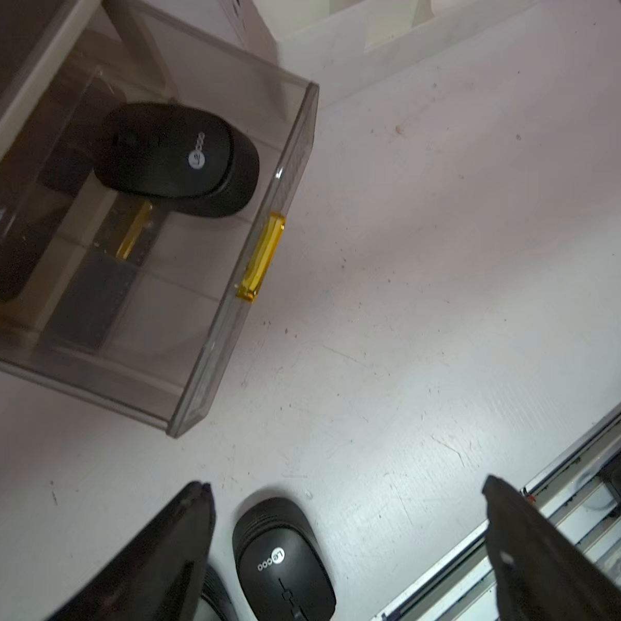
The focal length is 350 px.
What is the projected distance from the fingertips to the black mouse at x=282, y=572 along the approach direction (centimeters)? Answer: Roughly 8.4 centimeters
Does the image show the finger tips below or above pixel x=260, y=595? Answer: Above
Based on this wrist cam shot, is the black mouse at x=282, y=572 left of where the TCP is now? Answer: Yes
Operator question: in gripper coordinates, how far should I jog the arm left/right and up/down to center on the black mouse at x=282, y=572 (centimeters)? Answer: 4.6 centimeters left; 19.4 centimeters down
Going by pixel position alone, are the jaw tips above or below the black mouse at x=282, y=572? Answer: Above
